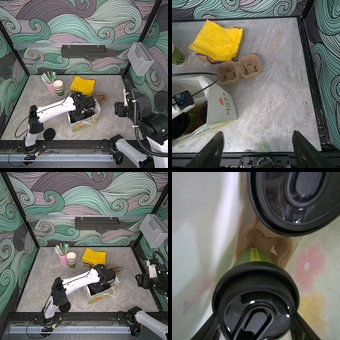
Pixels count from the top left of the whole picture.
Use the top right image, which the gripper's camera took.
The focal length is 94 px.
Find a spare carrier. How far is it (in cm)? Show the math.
Location: (240, 69)
Edges: (218, 76), (261, 63)
Apparent size = √((261 - 218)² + (76 - 63)²) = 45 px
True size ≈ 21.2 cm
Distance from the camera = focal length · true size / apparent size = 94 · 21.2 / 45 = 44.3 cm
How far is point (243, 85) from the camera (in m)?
0.489
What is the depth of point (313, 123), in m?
0.430
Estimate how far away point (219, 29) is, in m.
0.544
